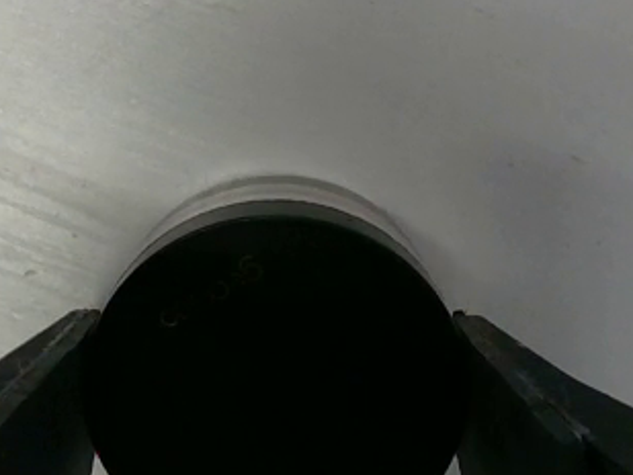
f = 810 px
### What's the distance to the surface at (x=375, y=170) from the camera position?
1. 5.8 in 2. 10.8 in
1

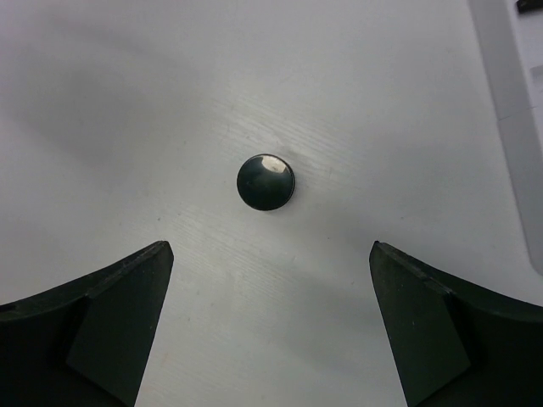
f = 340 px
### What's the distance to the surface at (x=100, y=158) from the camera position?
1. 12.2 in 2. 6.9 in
1

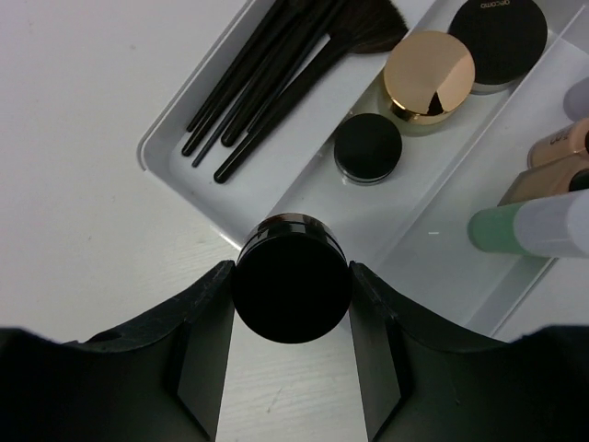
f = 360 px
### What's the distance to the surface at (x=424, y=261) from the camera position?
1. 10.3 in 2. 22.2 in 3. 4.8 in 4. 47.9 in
1

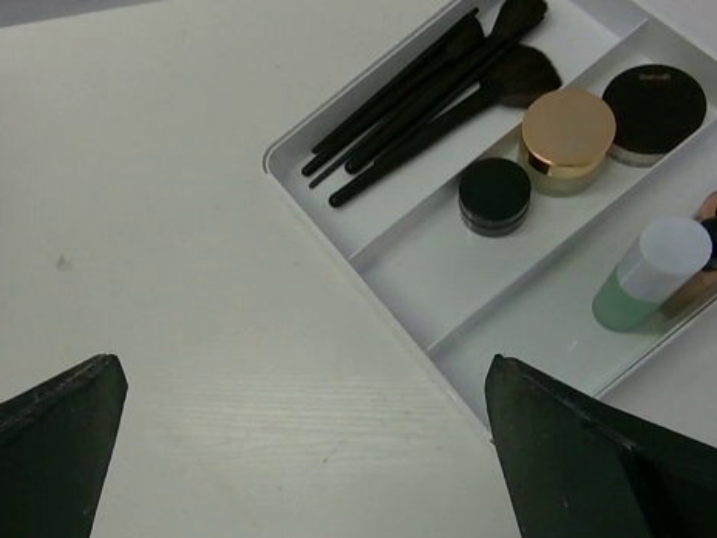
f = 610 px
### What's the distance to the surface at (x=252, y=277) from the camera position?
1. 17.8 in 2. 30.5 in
1

